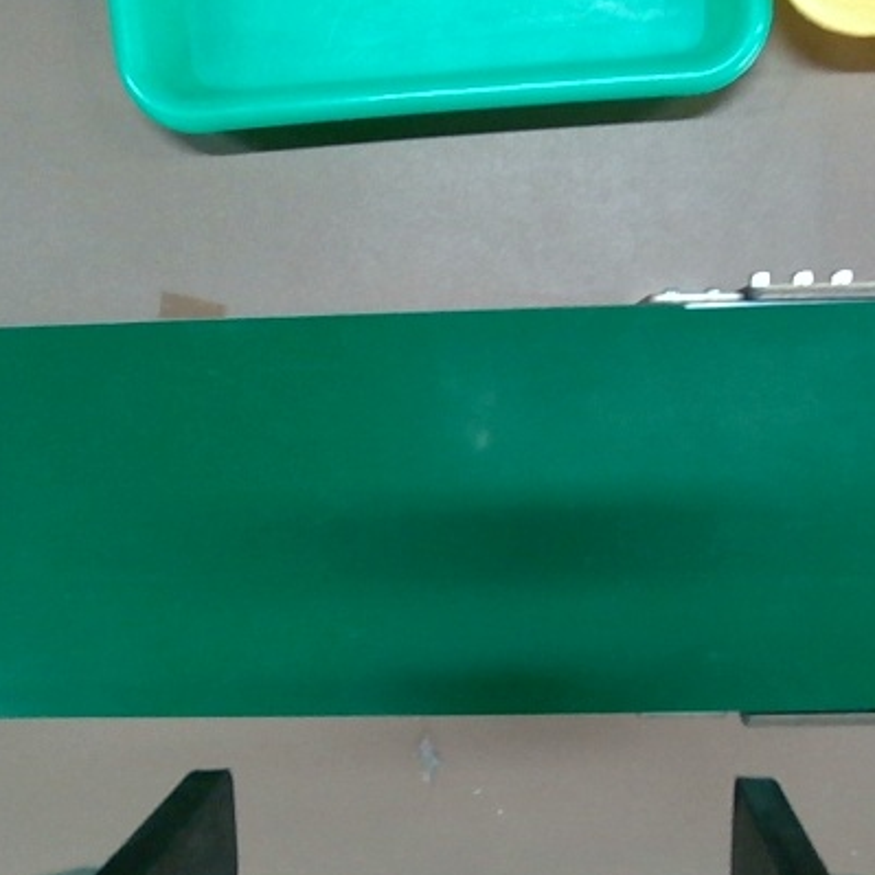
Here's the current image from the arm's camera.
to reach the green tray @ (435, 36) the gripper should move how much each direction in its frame Looks like 0.033 m to the left, 0.222 m up and 0.207 m forward.
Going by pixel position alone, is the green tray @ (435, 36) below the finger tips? No.
